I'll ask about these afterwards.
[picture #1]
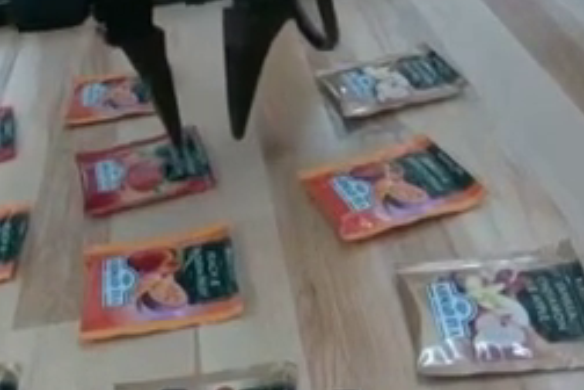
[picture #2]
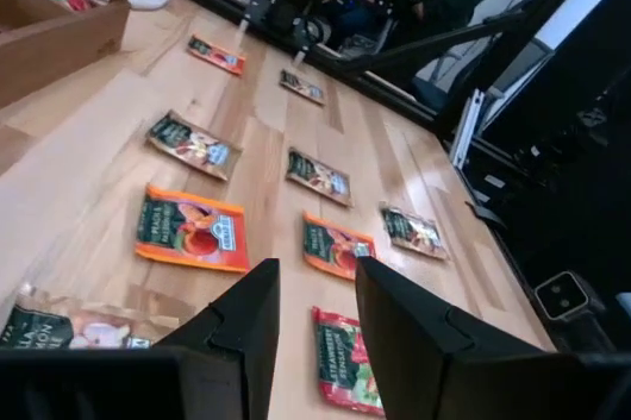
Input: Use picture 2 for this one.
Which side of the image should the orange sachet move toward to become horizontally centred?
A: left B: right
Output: B
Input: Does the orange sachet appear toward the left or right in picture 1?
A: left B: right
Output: A
